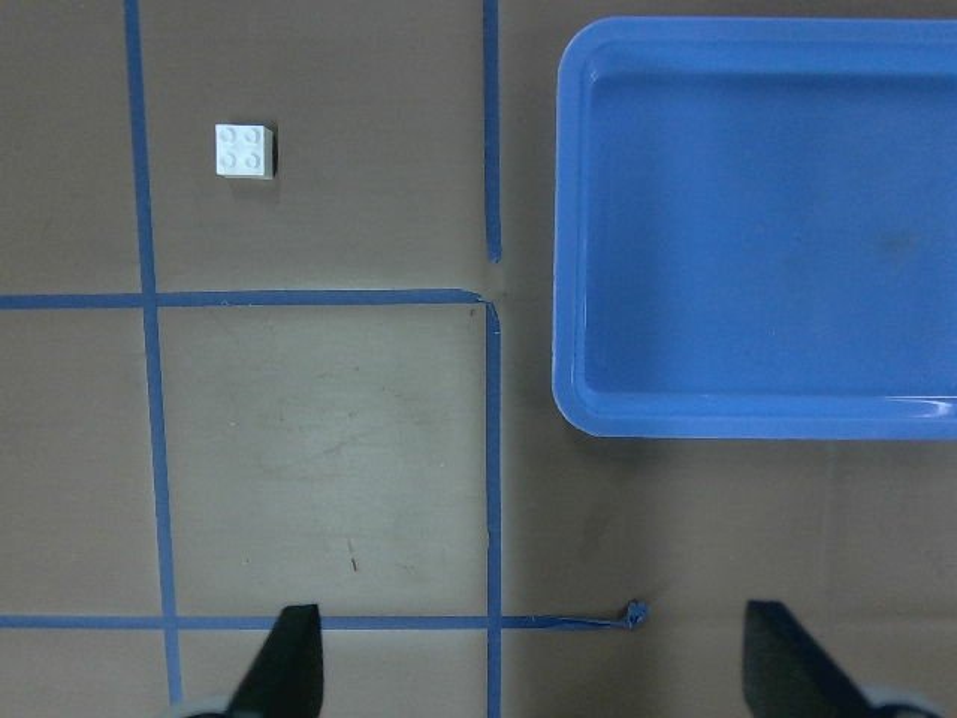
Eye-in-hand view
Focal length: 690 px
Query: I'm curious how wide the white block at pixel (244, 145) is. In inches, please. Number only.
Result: 1.4
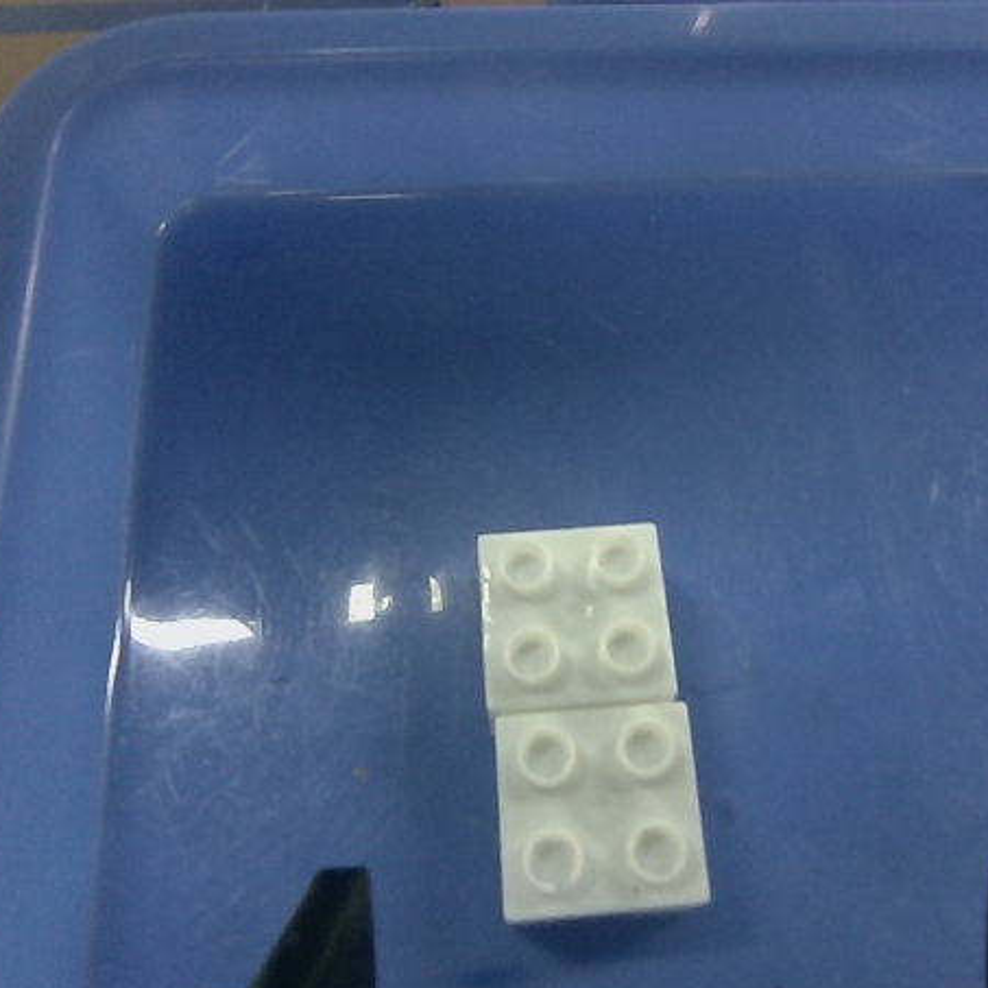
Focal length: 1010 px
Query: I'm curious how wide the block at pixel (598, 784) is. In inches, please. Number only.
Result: 1.2
